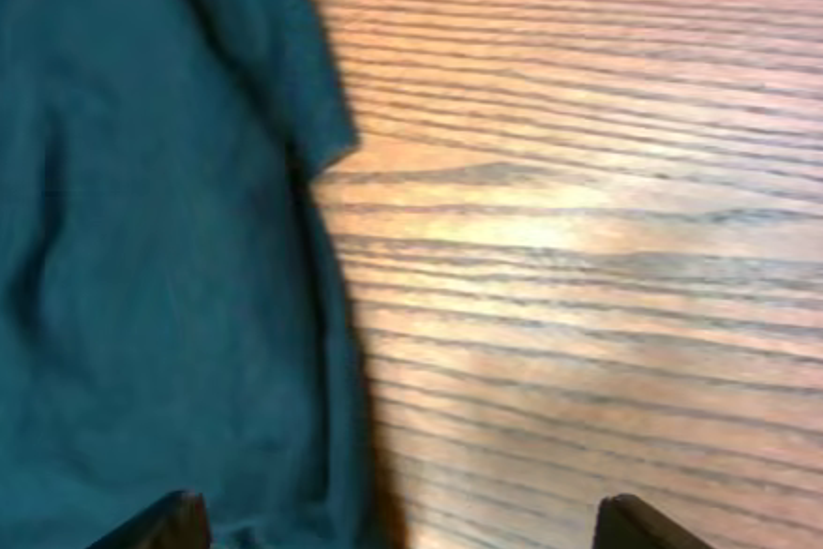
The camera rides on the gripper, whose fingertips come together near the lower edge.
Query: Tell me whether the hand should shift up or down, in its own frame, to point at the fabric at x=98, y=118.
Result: up
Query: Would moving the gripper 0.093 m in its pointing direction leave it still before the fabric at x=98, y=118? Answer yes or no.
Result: yes
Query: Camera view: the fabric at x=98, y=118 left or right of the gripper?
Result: left
